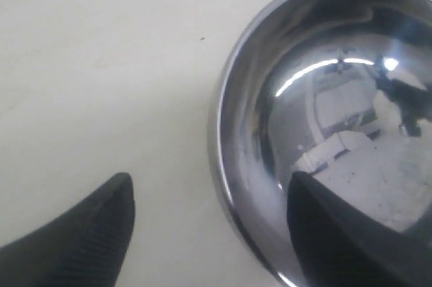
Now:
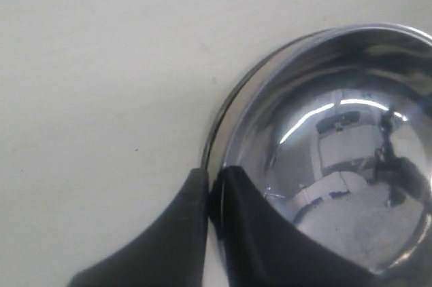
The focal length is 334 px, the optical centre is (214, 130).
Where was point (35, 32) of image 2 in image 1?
out of view
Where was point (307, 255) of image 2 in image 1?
on the gripper
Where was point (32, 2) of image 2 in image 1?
out of view
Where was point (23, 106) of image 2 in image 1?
out of view
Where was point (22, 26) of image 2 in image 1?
out of view
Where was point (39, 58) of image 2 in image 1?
out of view
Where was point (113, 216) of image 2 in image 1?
out of view
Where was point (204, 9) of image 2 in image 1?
out of view
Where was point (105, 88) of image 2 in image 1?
out of view
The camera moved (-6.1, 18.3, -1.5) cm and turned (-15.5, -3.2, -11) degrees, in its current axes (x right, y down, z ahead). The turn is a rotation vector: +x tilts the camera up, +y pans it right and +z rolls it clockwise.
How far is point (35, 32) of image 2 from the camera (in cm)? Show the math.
Same point in image 1: out of view, so can't triangulate
Depth: about 19.8 cm
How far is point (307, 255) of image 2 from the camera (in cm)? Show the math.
Same point in image 1: it moves with the camera, so can't triangulate
Depth: about 7.2 cm
